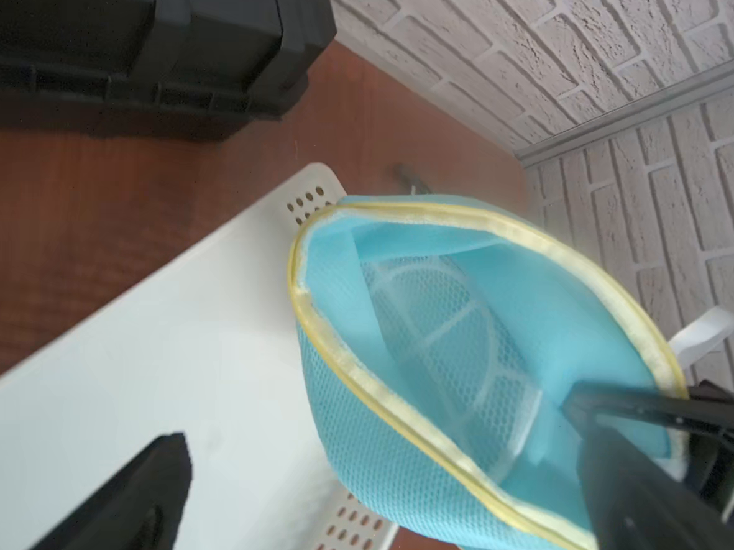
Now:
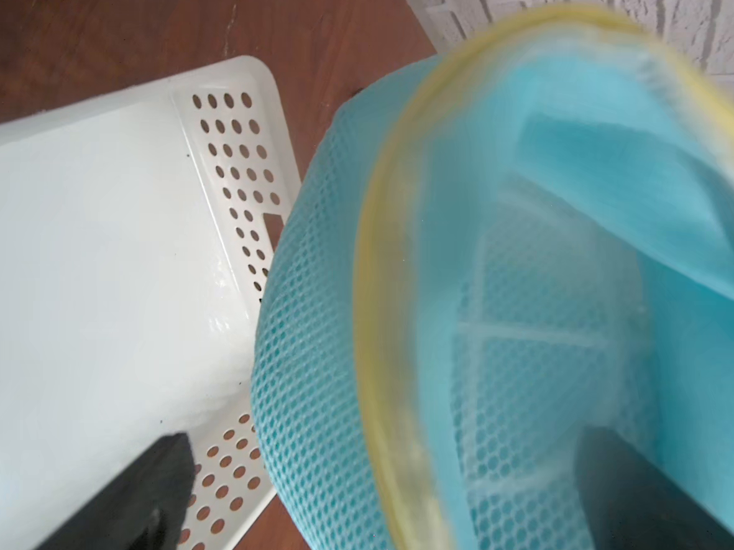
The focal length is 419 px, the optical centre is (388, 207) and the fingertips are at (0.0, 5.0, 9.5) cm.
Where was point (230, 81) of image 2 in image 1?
[306, 184]
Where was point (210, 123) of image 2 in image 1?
[301, 217]
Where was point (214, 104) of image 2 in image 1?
[301, 203]
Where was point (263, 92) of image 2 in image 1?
[328, 182]
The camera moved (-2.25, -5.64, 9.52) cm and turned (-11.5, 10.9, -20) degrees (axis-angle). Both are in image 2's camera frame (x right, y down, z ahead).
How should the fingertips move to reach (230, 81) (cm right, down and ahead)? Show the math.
In image 1: (306, 184)
Lens distortion: small, but non-square pixels can throw off triangulation
Estimated depth ≈ 23.2 cm
Right of the camera ≈ -8.8 cm
Down from the camera ≈ -6.6 cm
From the fingertips = (right, down, depth) - fingertips = (-8.8, -6.6, 23.2) - (0.0, 5.0, 9.5) = (-8.8, -11.6, 13.7) cm
Would closing now pinch that exact spot? no
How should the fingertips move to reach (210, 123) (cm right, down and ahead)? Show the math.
In image 1: (301, 217)
Lens distortion: small, but non-square pixels can throw off triangulation
Estimated depth ≈ 26.4 cm
Right of the camera ≈ -11.2 cm
Down from the camera ≈ -5.0 cm
From the fingertips = (right, down, depth) - fingertips = (-11.2, -5.0, 26.4) - (0.0, 5.0, 9.5) = (-11.2, -10.0, 16.9) cm
Would closing now pinch that exact spot? no
